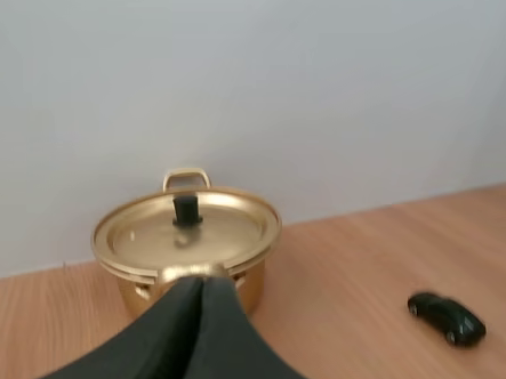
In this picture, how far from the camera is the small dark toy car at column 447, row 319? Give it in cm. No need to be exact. About 36 cm
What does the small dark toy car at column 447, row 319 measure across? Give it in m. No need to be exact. About 0.03 m
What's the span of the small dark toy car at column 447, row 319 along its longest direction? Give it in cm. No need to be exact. About 6 cm
